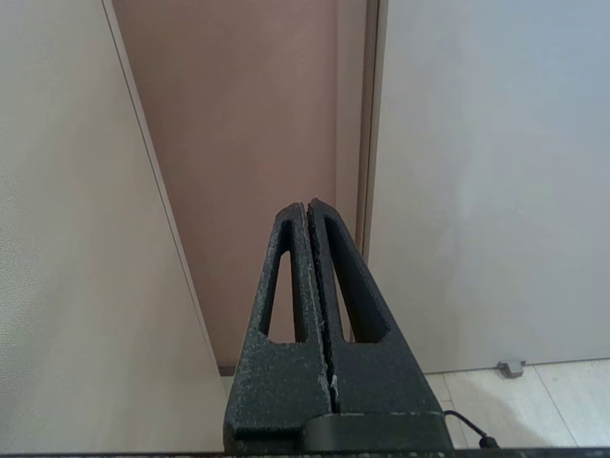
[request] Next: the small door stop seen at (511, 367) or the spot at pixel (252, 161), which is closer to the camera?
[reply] the spot at pixel (252, 161)
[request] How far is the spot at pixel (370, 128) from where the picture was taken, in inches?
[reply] 23.3 inches
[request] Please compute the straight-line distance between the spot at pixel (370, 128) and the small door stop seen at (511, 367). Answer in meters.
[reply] 0.640 meters
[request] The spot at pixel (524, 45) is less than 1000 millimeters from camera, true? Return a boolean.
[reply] true
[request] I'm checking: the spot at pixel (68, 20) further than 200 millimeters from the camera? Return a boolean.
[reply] true
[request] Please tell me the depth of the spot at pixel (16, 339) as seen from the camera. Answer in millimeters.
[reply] 247 millimeters
